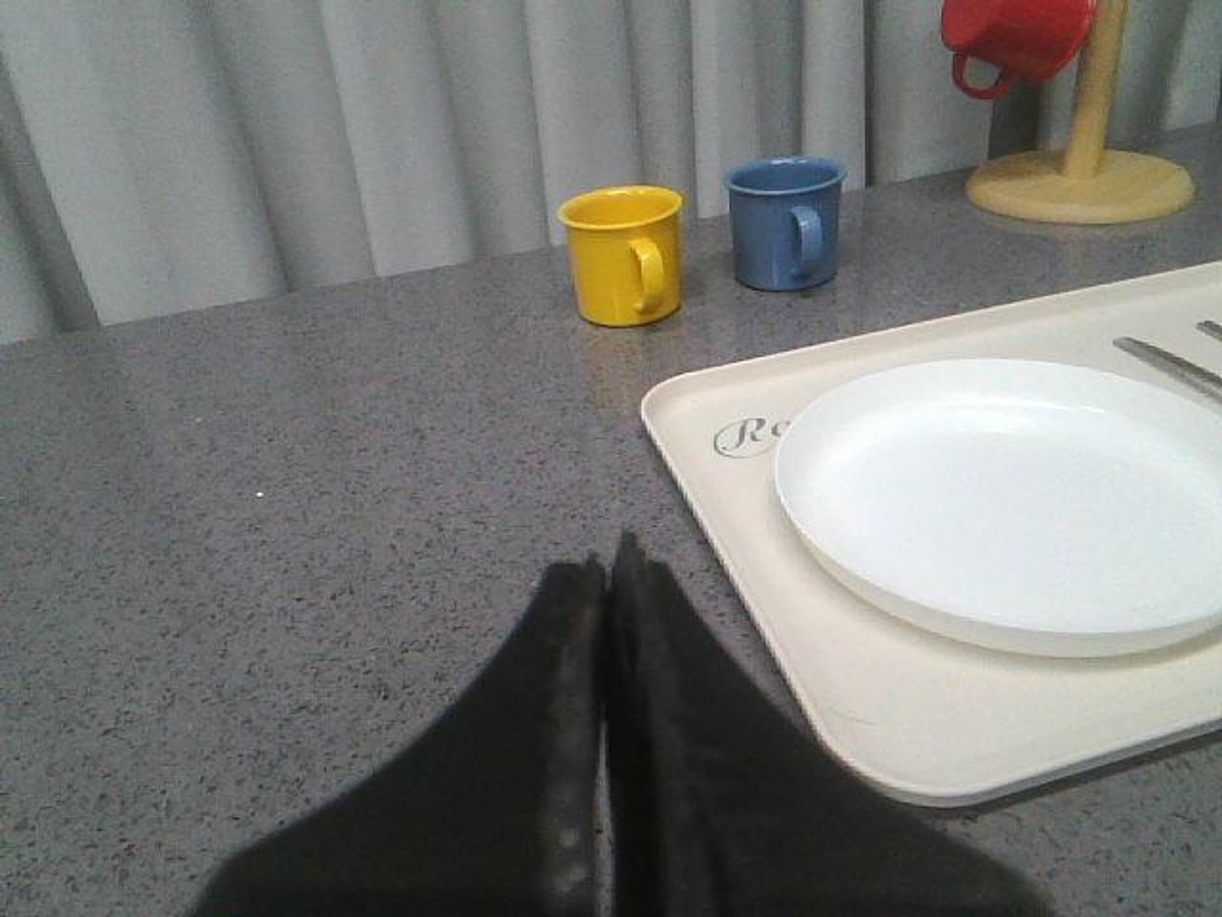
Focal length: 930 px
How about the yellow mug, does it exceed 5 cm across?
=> yep
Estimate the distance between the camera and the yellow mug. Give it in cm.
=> about 55.2 cm
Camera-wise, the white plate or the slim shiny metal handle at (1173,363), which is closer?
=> the white plate
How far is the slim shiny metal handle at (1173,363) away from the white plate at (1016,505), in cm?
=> about 15.8 cm
